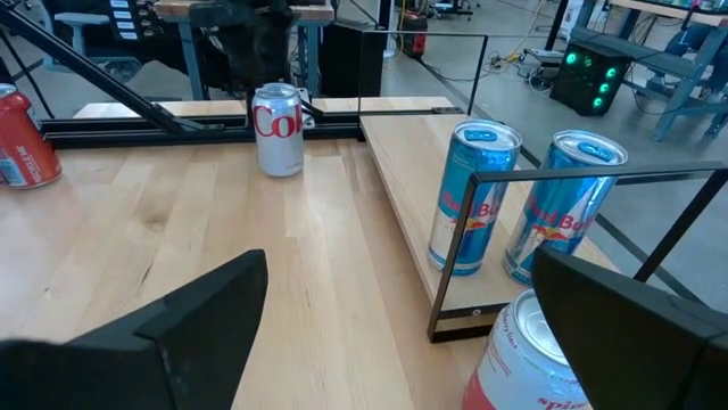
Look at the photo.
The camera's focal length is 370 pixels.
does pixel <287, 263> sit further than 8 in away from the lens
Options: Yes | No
Yes
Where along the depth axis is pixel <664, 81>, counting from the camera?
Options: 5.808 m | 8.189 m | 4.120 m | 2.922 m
2.922 m
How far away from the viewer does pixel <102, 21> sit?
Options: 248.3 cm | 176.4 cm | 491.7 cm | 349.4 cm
176.4 cm
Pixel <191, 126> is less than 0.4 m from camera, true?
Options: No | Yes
No
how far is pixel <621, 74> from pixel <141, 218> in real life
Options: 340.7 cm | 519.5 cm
340.7 cm
